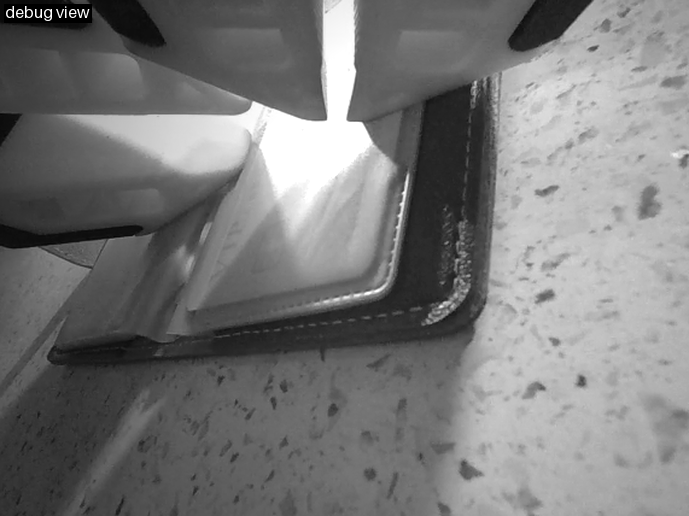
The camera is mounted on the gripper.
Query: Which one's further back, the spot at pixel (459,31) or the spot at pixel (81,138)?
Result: The spot at pixel (81,138)
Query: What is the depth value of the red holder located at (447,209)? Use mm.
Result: 68mm
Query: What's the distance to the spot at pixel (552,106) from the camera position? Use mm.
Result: 70mm
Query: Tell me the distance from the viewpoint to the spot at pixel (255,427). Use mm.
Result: 77mm
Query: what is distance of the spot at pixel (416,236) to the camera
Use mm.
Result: 70mm
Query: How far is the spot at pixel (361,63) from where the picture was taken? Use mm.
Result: 68mm
